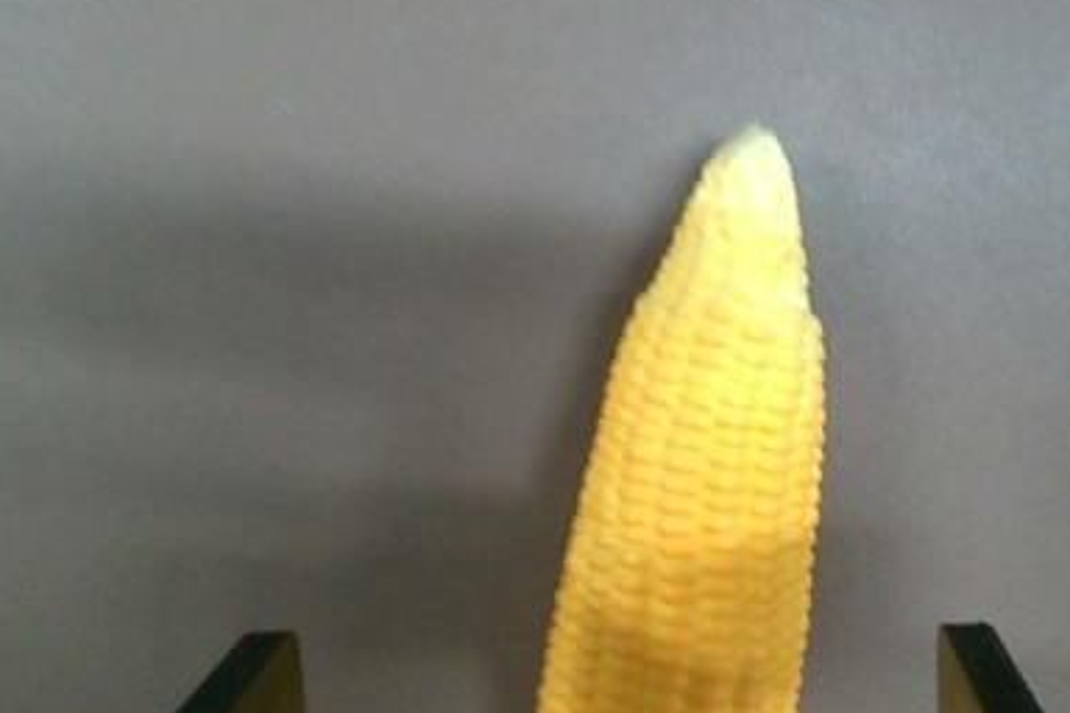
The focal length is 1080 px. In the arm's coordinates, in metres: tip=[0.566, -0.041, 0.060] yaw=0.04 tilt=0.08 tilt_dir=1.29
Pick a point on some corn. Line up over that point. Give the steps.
Corn: pixel (698, 497)
Spot straight below the gripper: (626, 615)
Offset right in the picture ≈ 0.012 m
Offset up in the picture ≈ 0.020 m
Picture right, in the arm's axes = (cos(yaw), sin(yaw)) = (cos(0.04), sin(0.04)) = (0.999, 0.040)
Picture up, in the arm's axes = (-sin(yaw), cos(yaw)) = (-0.040, 0.999)
Move = offset right × picture right + offset up × picture up = 0.012 × (0.999, 0.040) + 0.020 × (-0.040, 0.999) = (0.011, 0.020) m
New position = tip + move = (0.566, -0.041) + (0.011, 0.020) = (0.577, -0.021) m
Distance to move = √(0.011² + 0.020²) = 0.023 m
Lined up before the move (within 0.02 m)? 0.023 ≥ 0.02, so no
